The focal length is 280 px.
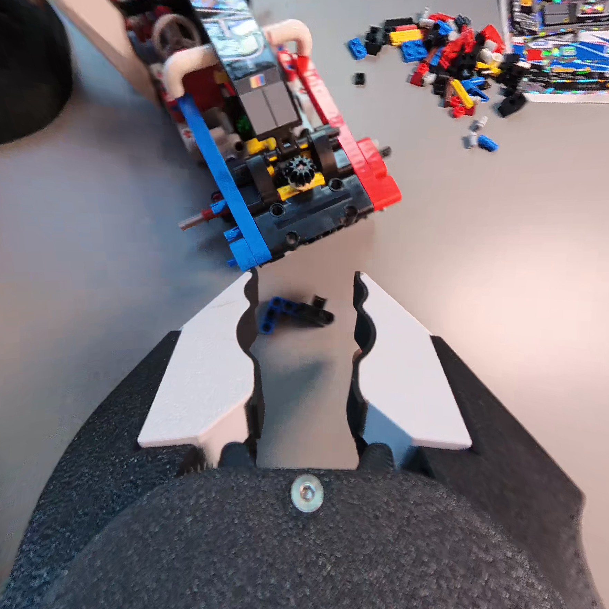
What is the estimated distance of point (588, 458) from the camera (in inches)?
6.50

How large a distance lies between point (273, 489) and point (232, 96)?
6.69 inches

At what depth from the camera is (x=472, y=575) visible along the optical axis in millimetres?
41

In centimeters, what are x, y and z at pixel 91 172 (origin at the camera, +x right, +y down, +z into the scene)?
(-14.1, -8.8, 18.5)

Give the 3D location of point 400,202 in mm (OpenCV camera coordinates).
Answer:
(66, -70, 189)

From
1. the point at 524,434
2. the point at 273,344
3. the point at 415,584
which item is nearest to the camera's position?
the point at 415,584

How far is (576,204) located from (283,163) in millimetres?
213

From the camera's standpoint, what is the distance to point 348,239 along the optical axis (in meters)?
0.183

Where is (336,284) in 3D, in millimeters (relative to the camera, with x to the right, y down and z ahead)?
(21, -13, 178)

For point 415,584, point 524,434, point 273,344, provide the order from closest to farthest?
1. point 415,584
2. point 524,434
3. point 273,344

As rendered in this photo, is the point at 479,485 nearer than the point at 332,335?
Yes

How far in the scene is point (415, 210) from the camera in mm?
188

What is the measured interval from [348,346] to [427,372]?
94 mm

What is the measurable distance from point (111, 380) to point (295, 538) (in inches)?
6.37

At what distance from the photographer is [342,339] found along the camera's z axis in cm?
17.2

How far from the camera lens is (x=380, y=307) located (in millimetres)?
105

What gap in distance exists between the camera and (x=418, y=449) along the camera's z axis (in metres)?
0.062

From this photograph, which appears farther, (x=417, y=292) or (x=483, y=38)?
(x=483, y=38)

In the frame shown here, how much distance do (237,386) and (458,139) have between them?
0.230 m

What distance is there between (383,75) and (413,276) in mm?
158

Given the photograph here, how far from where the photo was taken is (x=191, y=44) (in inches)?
5.60

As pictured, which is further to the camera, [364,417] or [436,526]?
[364,417]

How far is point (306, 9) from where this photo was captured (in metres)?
0.214
